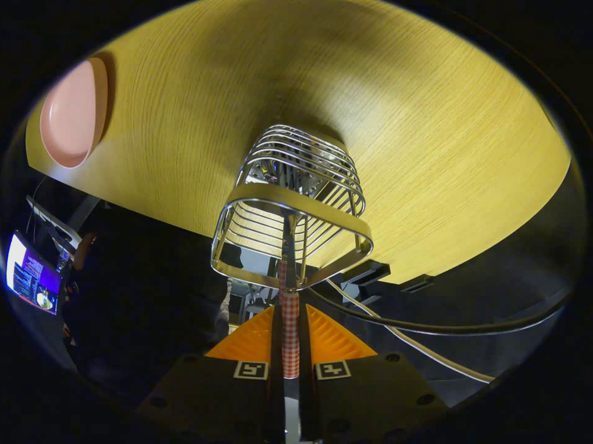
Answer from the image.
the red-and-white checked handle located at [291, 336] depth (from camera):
0.106 m
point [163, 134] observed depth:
0.146 m
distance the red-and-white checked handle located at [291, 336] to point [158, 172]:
0.230 m
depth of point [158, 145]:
0.156 m
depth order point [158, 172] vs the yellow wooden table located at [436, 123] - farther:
point [158, 172]
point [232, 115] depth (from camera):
0.135 m
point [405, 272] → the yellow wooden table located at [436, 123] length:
0.332 m
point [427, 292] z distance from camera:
0.618 m
